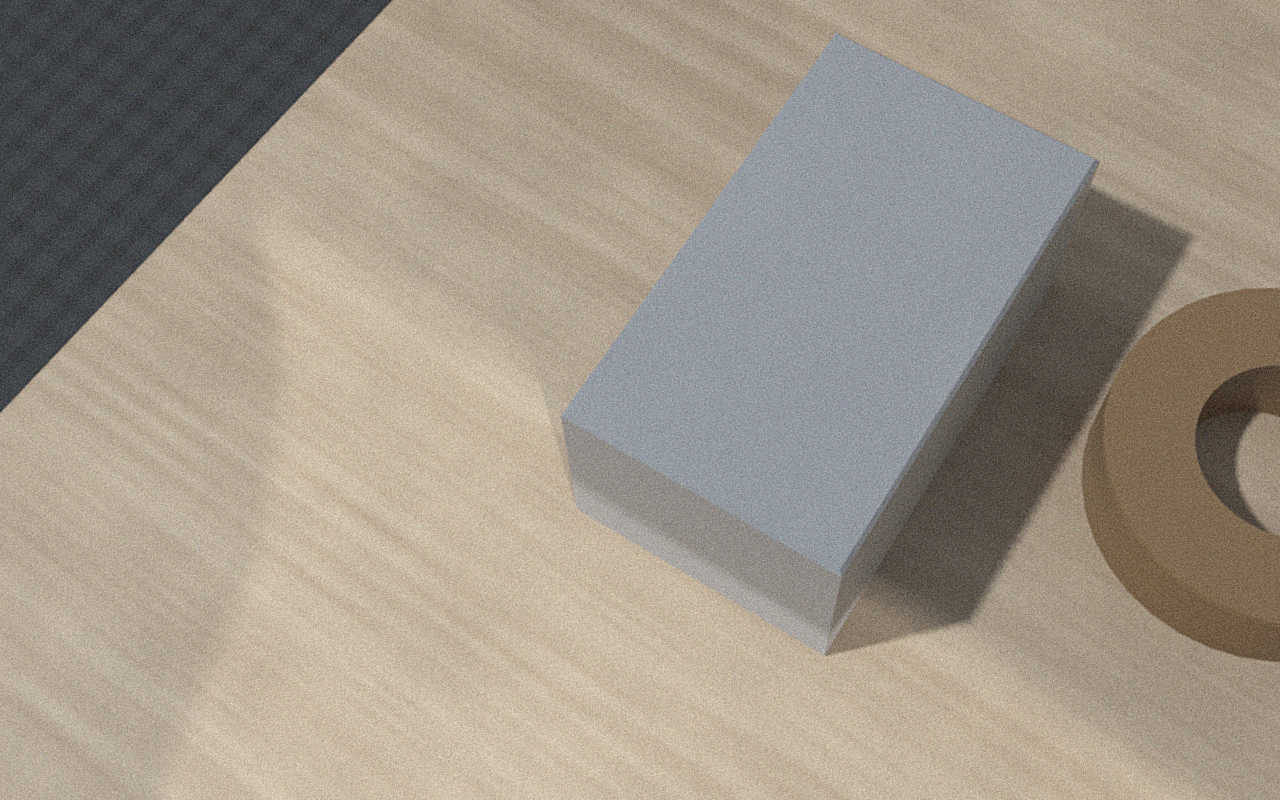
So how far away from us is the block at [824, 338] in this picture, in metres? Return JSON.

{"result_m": 0.278}

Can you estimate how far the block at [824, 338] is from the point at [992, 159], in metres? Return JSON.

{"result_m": 0.045}

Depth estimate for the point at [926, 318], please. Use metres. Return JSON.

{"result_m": 0.279}

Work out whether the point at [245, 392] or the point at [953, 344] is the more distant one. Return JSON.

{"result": "point at [245, 392]"}

